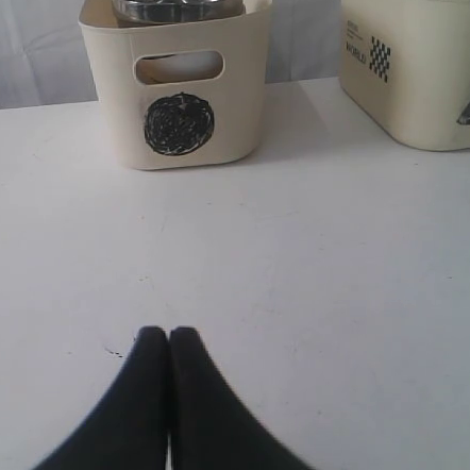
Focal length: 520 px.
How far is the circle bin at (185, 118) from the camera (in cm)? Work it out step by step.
Physical span ≈ 15.5 cm
Edge pixels: (95, 81), (264, 81)
Span in the image = 264 - 95 = 169 px
Distance from the camera = focal length * physical span / span in the image = 520 * 15.5 / 169 = 47.7 cm
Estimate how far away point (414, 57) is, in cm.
46.3
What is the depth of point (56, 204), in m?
0.496
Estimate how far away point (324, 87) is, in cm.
67.5
